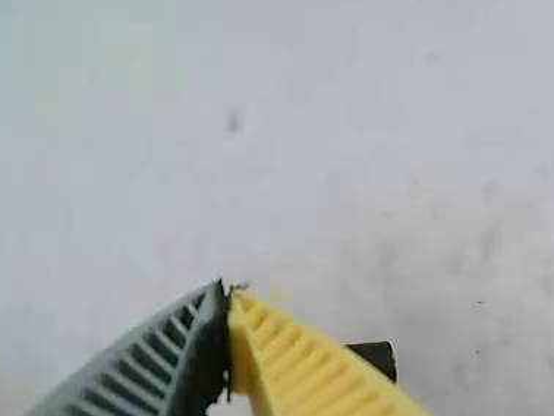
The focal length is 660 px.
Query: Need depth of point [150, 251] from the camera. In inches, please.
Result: Point [150, 251] sits about 11.2 inches away.
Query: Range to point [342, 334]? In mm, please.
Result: Estimated at 258 millimetres.
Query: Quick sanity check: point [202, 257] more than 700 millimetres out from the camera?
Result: No.
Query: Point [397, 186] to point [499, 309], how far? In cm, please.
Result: Somewhere around 6.6 centimetres.
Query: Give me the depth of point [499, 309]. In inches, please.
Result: Around 10.1 inches.
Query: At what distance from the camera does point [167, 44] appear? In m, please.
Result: Its depth is about 0.349 metres.
